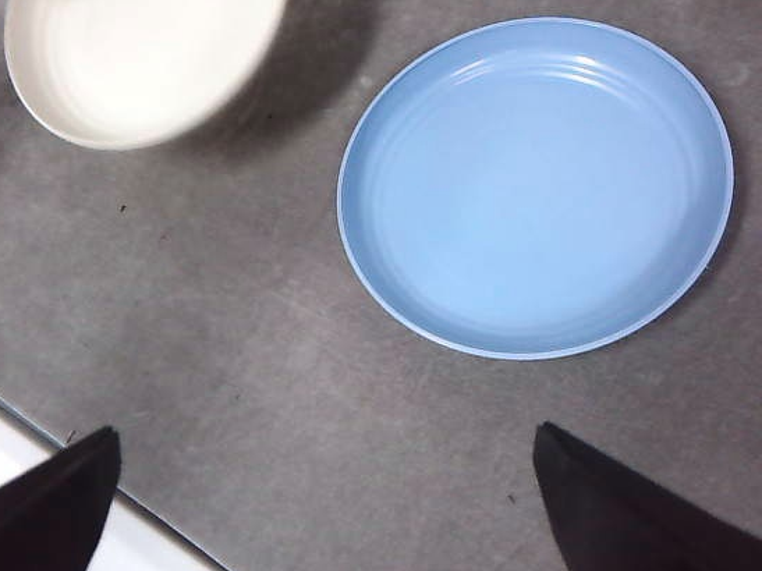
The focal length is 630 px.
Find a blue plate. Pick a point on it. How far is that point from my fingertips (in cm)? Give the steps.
Where the fingertips would meet: at (332, 445), depth: about 12.3 cm
Blue plate: at (537, 181), depth: about 35.5 cm
Ahead = object depth - fingertip depth = 35.5 - 12.3 = 23.2 cm
Right of the fingertips: about 11.7 cm
Down from the fingertips: about -9.3 cm
Total distance = sqrt(ahead^2 + right^2 + down^2) = sqrt(23.2^2 + 11.7^2 + (-9.3)^2) = 27.6 cm
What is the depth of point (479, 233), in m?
0.356
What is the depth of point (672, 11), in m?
0.366
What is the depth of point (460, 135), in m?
0.376
